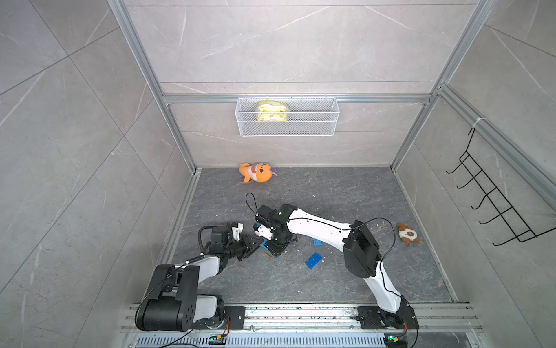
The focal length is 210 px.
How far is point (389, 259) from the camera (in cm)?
88.9
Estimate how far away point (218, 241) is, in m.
0.724
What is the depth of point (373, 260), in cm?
55.1
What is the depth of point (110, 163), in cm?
68.4
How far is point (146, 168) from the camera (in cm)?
86.5
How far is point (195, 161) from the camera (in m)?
1.242
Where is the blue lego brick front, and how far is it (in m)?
(314, 260), 0.868 m
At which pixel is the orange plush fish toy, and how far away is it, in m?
(261, 172), 1.085 m
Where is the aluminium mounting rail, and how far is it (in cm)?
(272, 314), 77.4 cm
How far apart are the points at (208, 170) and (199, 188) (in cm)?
13.1
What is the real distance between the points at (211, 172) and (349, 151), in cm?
79.4
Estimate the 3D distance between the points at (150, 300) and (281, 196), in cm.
73.9
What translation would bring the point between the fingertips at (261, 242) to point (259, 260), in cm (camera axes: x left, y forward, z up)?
0.8, 0.7, -7.8
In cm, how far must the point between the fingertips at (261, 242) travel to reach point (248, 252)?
8.9
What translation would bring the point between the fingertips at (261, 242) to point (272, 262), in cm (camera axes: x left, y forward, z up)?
-4.6, -0.2, -8.4
